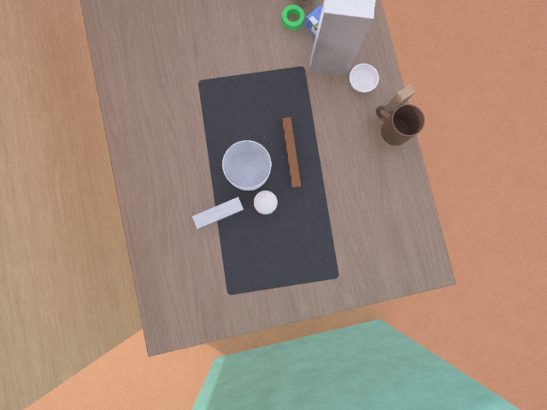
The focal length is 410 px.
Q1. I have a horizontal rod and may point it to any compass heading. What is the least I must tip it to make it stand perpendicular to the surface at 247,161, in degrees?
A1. 90°

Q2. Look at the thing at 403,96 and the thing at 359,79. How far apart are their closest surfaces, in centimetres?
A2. 4.7 centimetres

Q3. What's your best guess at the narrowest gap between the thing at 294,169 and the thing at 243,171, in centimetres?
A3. 4.7 centimetres

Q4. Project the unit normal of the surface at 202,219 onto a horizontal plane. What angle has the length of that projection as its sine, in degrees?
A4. 0°

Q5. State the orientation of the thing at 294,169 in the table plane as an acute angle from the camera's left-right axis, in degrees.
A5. 82°

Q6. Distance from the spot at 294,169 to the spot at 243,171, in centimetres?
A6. 11.7 centimetres

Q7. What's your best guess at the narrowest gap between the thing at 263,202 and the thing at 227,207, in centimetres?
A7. 2.5 centimetres

